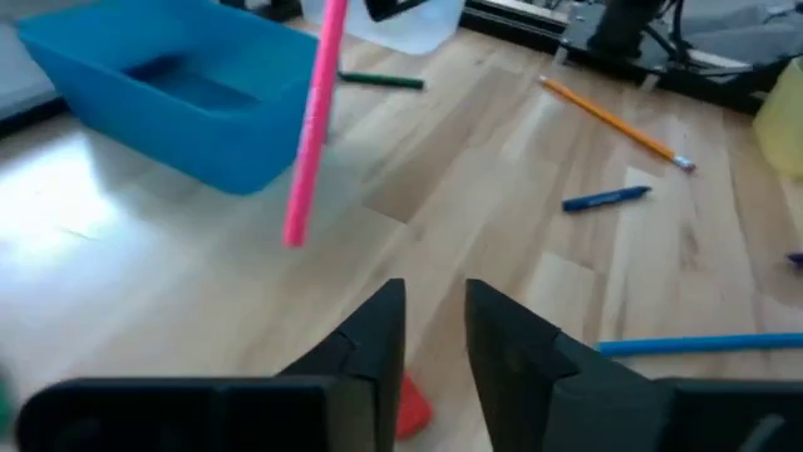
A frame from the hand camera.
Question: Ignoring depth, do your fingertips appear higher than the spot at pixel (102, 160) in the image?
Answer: No.

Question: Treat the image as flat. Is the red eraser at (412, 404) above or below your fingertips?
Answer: Below.

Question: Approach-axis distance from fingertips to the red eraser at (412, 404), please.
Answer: 2 inches forward.

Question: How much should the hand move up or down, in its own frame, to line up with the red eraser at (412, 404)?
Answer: 3 inches down.

